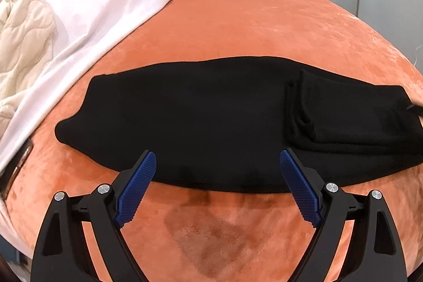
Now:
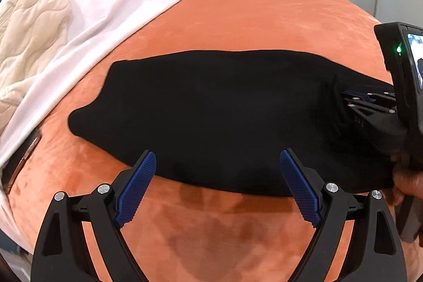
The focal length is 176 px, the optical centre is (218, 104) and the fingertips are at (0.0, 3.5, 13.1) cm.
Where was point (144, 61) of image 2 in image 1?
[122, 74]
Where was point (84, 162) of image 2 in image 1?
[69, 165]
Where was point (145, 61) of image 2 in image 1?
[123, 74]
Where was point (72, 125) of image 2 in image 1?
[59, 134]
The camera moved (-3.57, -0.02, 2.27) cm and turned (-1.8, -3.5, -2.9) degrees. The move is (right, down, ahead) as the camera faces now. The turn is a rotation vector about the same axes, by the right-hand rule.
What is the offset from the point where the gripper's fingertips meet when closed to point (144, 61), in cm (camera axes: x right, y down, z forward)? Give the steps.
Match in image 1: (122, 74)
Lens distortion: too large to triangulate
Estimated depth ≈ 25.3 cm
Right of the camera ≈ -11.5 cm
Down from the camera ≈ -6.7 cm
Offset = (right, down, depth) − fingertips = (-11.5, -6.7, 25.3) − (0.0, 3.5, 13.1) = (-11.5, -10.2, 12.2) cm
Would the fingertips close on that exact spot? no
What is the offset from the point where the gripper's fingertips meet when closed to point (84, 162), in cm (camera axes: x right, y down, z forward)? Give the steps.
Match in image 1: (69, 165)
Lens distortion: too large to triangulate
Estimated depth ≈ 15.9 cm
Right of the camera ≈ -16.3 cm
Down from the camera ≈ 7.1 cm
Offset = (right, down, depth) − fingertips = (-16.3, 7.1, 15.9) − (0.0, 3.5, 13.1) = (-16.3, 3.6, 2.8) cm
Would the fingertips close on that exact spot? no
